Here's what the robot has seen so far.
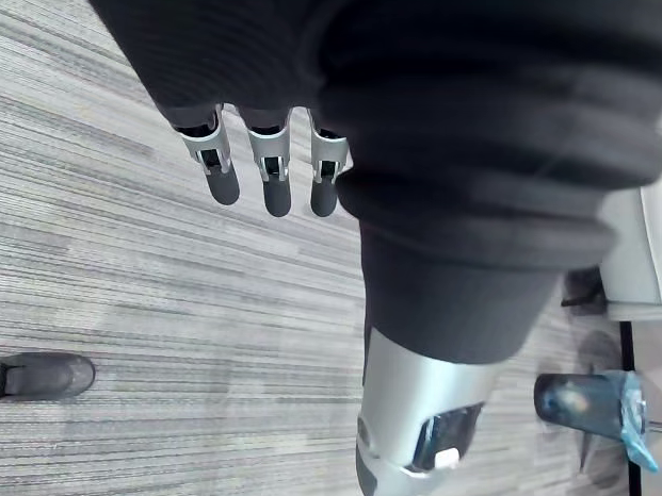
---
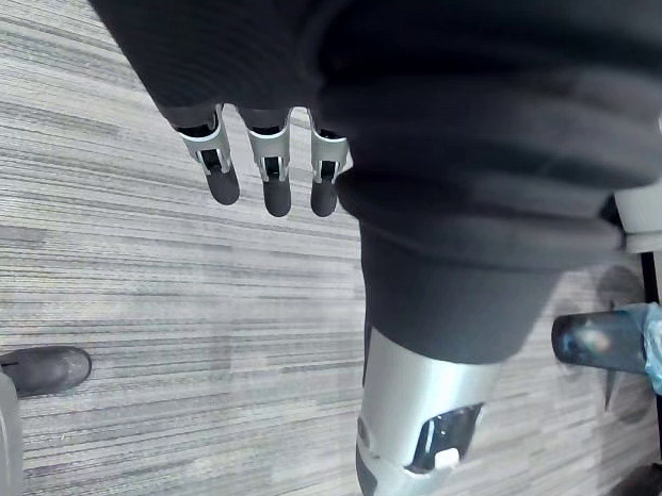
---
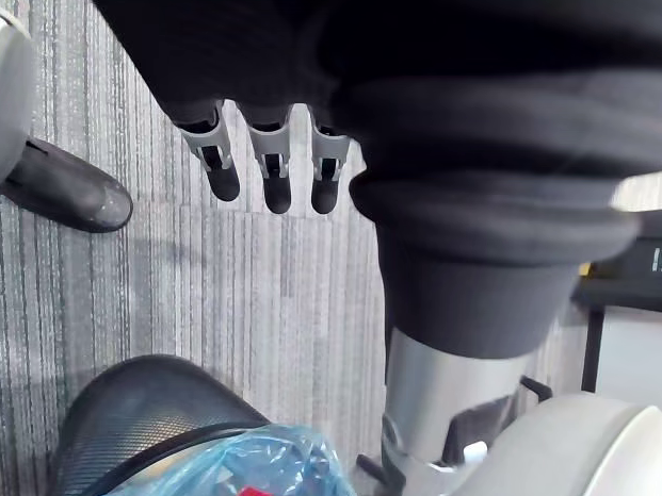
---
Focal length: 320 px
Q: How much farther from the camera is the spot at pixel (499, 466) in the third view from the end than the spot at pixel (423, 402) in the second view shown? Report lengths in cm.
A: 85.9 centimetres
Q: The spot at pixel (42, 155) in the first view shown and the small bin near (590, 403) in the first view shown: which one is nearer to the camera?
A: the spot at pixel (42, 155) in the first view shown
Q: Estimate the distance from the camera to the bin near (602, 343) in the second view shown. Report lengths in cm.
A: approximately 103.7 centimetres
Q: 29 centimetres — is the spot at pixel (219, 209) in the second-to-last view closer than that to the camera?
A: nope
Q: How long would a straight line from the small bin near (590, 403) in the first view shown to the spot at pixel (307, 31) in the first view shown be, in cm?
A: approximately 144.5 centimetres
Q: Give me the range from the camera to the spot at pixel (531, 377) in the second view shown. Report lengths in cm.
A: approximately 104.0 centimetres
